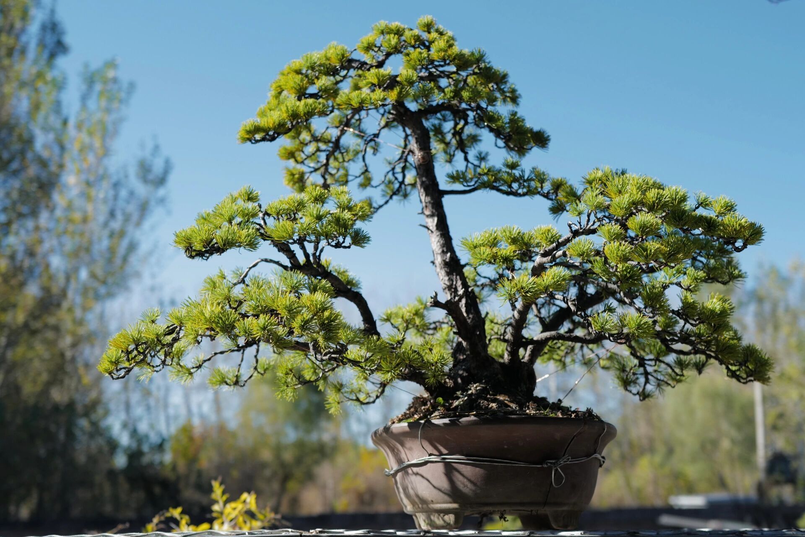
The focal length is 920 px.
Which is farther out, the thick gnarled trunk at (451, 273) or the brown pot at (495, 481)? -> thick gnarled trunk
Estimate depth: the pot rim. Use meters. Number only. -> 1.44
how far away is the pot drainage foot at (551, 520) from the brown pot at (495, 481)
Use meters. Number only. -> 0.14
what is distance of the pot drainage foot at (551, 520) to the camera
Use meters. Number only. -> 1.52
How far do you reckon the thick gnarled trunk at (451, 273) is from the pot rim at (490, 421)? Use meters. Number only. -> 0.35
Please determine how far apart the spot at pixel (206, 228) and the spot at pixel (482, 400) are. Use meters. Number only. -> 0.53
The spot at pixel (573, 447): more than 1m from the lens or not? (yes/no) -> yes
